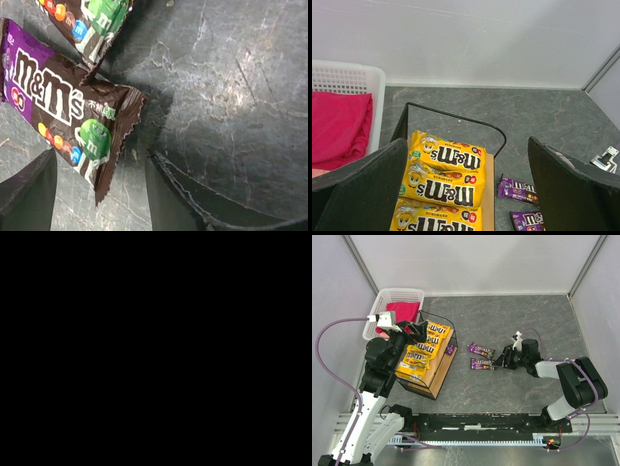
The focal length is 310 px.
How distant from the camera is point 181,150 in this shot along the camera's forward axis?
14.5 cm

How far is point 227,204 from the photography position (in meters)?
0.085

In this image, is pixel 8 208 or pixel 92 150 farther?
pixel 92 150

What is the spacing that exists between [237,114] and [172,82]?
3.2 centimetres

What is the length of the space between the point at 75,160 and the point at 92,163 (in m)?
0.015

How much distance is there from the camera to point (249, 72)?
0.401 feet

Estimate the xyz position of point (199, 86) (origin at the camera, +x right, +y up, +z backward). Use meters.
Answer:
(0.018, 0.012, -0.135)

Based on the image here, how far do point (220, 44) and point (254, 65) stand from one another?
0.051ft

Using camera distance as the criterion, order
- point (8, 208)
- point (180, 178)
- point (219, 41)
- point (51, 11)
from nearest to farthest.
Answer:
1. point (8, 208)
2. point (180, 178)
3. point (219, 41)
4. point (51, 11)

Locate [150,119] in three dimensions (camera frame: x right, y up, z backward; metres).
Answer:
(-0.003, -0.002, -0.153)

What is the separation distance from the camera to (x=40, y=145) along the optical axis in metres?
0.218

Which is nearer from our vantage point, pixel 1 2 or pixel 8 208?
pixel 8 208

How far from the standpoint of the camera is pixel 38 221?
0.324ft

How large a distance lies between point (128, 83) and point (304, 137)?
81mm

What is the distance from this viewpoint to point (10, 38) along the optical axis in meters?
0.196

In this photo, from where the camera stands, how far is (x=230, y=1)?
0.122 meters

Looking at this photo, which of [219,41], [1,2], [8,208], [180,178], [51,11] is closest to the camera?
[8,208]

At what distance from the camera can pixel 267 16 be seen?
11.6 centimetres

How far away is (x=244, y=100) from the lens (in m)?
0.125

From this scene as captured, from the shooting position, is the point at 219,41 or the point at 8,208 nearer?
the point at 8,208

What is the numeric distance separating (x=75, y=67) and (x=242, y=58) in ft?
0.284

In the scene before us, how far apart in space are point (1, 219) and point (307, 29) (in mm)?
107

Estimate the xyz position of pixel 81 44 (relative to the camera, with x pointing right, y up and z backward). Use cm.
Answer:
(-3.6, 3.5, -15.0)
